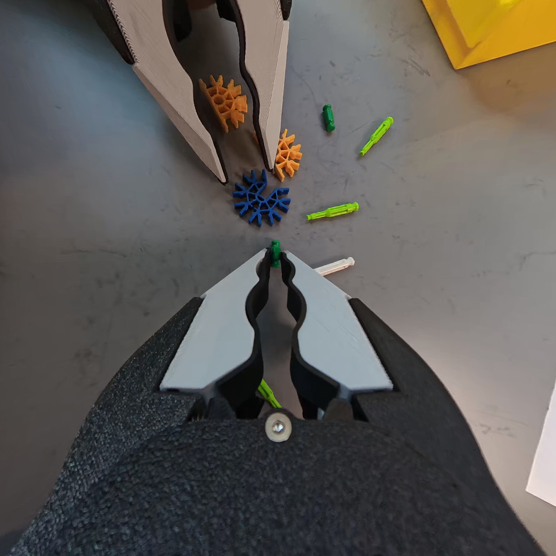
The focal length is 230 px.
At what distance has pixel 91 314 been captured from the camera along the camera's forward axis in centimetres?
13.8

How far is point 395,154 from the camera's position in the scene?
6.92 inches

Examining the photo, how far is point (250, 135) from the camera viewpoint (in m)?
0.163

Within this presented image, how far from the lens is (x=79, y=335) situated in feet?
0.446

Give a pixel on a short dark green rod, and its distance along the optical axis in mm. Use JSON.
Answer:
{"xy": [274, 245], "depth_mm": 150}

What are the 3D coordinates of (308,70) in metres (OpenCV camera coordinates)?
(0.023, -0.154, 0.174)

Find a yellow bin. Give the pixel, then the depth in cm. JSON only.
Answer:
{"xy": [496, 27], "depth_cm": 15.3}

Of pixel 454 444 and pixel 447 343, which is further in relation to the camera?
pixel 447 343

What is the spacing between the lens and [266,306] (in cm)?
15.2

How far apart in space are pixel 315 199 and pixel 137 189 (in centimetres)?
11.7

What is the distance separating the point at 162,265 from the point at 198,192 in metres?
0.053

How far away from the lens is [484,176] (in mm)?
183

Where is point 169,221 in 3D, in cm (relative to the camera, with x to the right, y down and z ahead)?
(-7.0, -3.6, 15.0)

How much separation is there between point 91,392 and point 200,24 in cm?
25.4

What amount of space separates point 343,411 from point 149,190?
162mm

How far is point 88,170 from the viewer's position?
0.481 feet

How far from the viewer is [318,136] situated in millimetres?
169

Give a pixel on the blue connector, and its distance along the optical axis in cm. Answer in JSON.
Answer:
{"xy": [262, 200], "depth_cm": 15.5}

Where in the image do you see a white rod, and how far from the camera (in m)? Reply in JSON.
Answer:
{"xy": [335, 265], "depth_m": 0.155}

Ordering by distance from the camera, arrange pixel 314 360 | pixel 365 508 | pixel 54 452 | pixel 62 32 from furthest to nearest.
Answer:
pixel 62 32 → pixel 54 452 → pixel 314 360 → pixel 365 508
